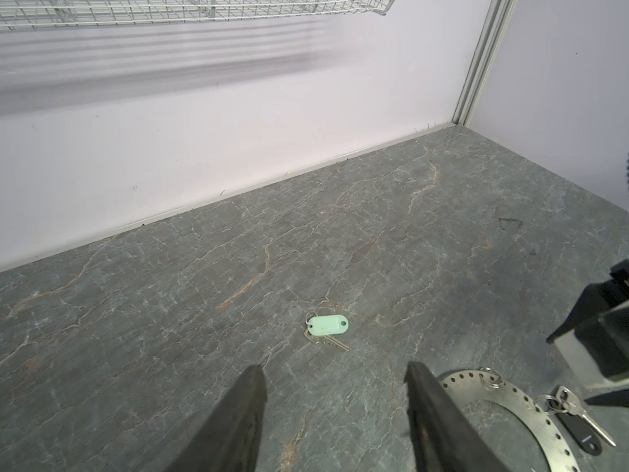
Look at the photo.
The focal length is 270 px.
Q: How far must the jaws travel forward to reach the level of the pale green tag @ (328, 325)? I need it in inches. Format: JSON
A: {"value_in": 7.0}
